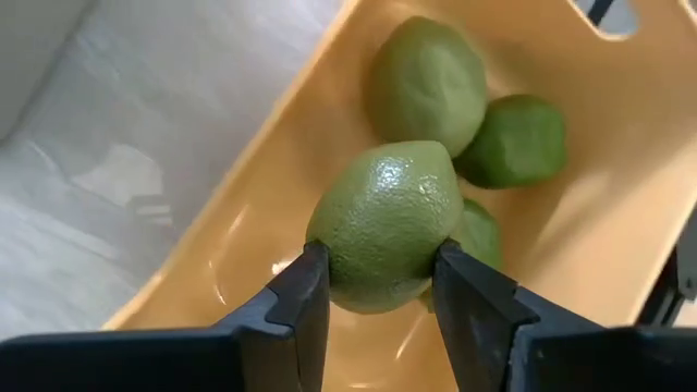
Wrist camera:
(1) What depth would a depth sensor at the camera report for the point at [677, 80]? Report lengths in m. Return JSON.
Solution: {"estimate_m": 0.135}
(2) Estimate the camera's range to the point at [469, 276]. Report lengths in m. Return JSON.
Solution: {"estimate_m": 0.081}
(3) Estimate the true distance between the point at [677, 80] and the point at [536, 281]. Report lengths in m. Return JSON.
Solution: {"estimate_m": 0.096}
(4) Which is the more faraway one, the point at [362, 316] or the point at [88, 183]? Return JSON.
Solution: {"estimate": "point at [362, 316]"}
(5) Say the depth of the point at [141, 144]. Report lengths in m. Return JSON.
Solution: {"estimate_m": 0.142}
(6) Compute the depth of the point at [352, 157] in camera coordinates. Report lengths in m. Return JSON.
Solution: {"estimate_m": 0.166}
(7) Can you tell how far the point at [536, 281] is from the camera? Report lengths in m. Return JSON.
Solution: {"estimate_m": 0.154}
